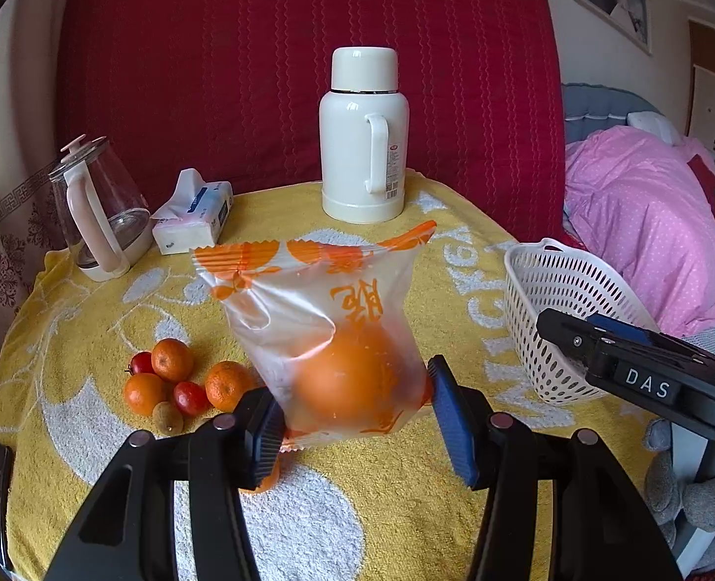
<question>Camera distance of the bag at 316,314? Round it.</question>
<answer>The camera is 3 in from the bag at 316,314.</answer>
<question>What distance separates the orange at 349,379 from the camera? Round it.</question>
<answer>I'd say 3 in.</answer>
<question>Can you tell how far the surface at 486,89 is from the camera? Round it.</question>
<answer>Roughly 29 in from the viewpoint.</answer>
